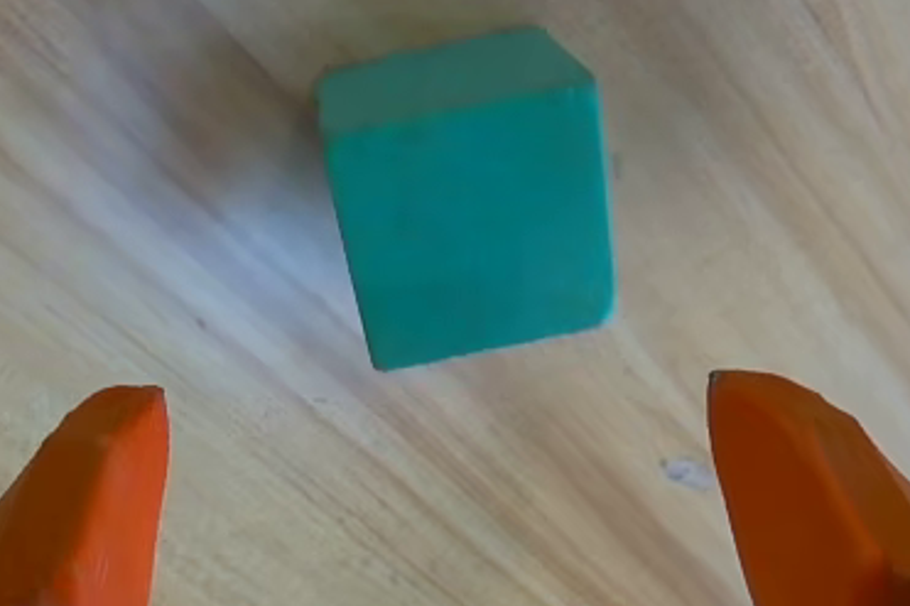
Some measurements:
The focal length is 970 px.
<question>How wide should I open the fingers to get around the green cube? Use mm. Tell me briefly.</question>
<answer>The green cube measures 40 millimetres across.</answer>
